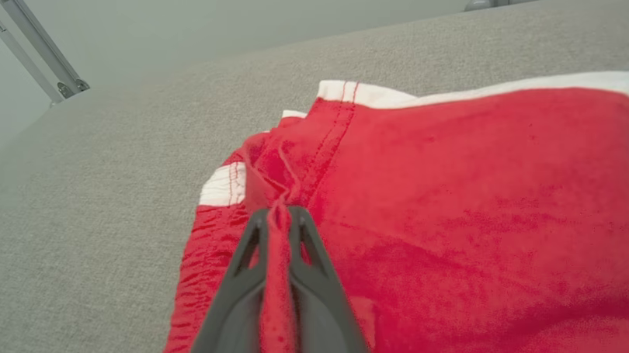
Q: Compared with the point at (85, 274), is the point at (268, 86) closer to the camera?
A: no
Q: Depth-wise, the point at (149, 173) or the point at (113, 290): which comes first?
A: point at (113, 290)
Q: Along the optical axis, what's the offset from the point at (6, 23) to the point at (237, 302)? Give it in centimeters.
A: -75.3
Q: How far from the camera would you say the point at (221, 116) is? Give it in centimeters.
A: 31.5
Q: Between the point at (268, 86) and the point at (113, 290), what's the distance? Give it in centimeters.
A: 20.8
